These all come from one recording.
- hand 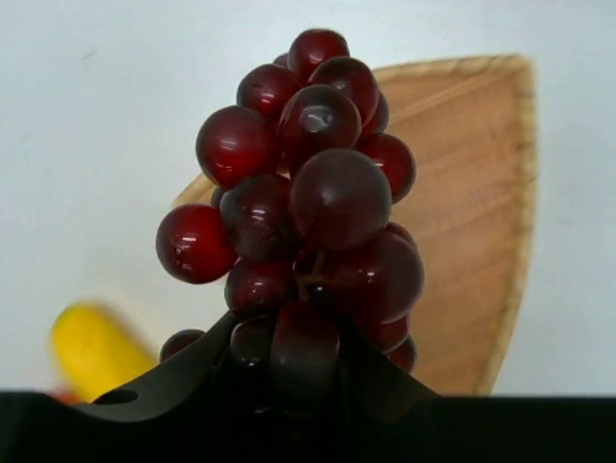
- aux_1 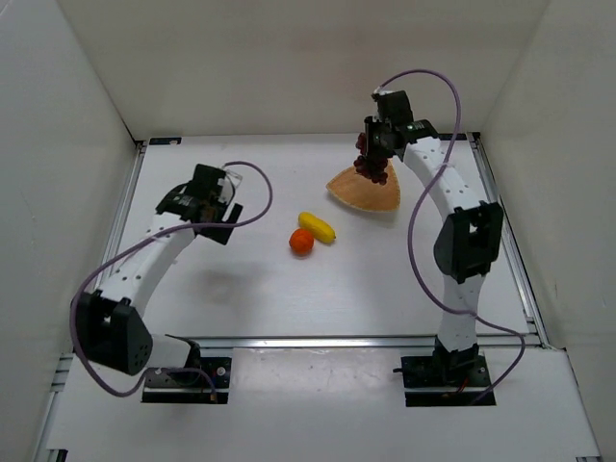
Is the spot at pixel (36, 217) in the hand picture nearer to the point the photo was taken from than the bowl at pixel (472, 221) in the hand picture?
no
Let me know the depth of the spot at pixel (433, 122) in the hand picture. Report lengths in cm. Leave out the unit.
29.2
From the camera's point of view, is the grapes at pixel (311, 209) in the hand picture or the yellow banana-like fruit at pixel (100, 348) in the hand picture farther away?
yellow banana-like fruit
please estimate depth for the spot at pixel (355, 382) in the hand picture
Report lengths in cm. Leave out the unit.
8.3
